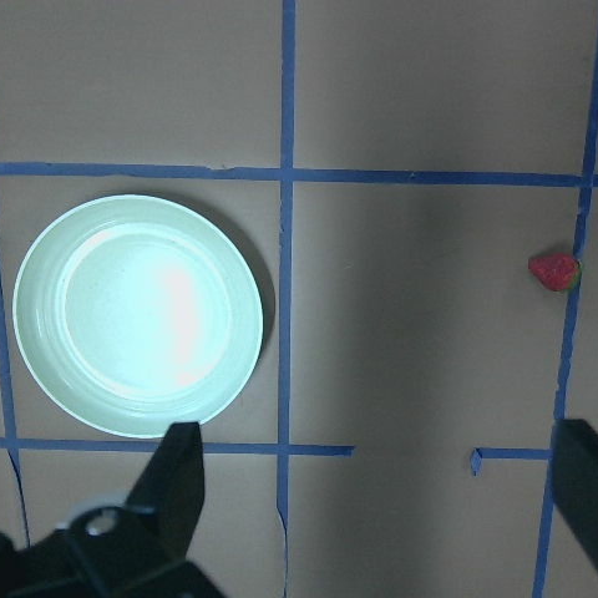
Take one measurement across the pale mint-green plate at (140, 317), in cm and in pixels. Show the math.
Real span: about 19.9 cm
Edges: (21, 351), (253, 278)
Apparent span = sqrt((253 - 21)^2 + (351 - 278)^2) = 243 px
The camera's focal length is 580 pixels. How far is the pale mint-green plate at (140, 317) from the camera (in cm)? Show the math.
Distance = focal length * real span / apparent span = 580 * 19.9 / 243 = 47.5 cm
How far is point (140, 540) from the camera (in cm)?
9.5
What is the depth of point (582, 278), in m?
0.480
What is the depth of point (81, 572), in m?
0.088
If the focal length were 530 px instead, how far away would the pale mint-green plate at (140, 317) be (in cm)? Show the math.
Distance = focal length * real span / apparent span = 530 * 19.9 / 243 = 43.4 cm
